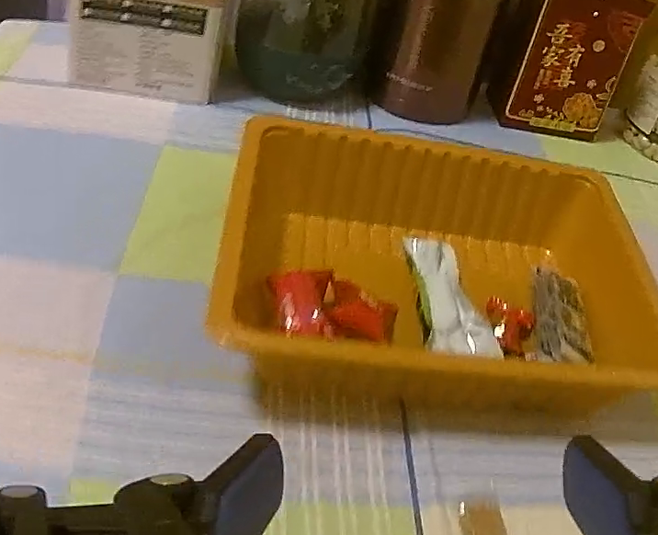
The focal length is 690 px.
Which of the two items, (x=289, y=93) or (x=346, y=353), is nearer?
(x=346, y=353)

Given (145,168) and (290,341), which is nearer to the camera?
(290,341)

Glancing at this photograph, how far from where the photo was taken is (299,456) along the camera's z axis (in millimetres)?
353

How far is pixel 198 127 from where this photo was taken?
0.558 meters

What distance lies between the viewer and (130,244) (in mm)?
444

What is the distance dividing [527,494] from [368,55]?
432mm

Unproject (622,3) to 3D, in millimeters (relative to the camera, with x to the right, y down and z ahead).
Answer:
(263, -247, 556)

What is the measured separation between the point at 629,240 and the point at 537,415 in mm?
142

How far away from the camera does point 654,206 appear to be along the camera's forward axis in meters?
0.604

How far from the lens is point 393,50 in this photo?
60.1 centimetres

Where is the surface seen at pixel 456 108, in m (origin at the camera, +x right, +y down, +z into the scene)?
(0.118, -0.151, 0.630)

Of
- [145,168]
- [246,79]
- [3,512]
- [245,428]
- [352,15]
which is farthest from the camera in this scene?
[246,79]

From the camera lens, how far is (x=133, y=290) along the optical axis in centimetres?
41.5

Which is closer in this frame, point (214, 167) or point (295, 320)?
point (295, 320)

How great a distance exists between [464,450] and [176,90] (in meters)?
0.388

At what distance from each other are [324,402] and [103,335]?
134mm

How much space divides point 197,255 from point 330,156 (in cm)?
11.6

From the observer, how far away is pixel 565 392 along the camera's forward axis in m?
0.373

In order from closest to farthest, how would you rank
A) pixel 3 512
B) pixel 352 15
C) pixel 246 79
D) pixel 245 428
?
pixel 3 512, pixel 245 428, pixel 352 15, pixel 246 79

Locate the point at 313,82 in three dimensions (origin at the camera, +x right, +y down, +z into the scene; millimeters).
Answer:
(-16, -163, 592)

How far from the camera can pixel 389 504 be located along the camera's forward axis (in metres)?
0.340

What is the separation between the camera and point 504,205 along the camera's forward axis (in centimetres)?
50.0

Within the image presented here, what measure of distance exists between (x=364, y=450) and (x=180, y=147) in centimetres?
29.2
